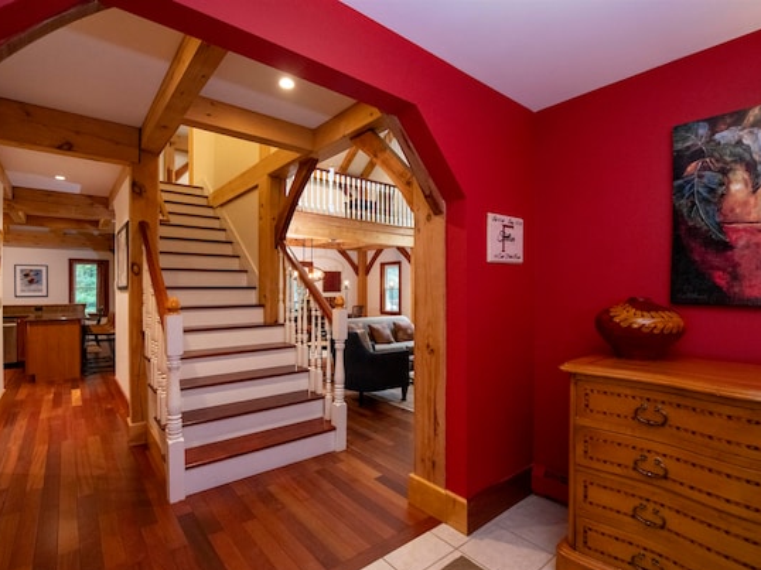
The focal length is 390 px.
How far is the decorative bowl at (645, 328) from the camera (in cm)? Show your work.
Opposite edges: (595, 328), (685, 328)
Real size: about 38.2 cm
Apparent size = 685 - 595 = 90 px
Distance from the camera = focal length * real size / apparent size = 390 * 38.2 / 90 = 165.5 cm
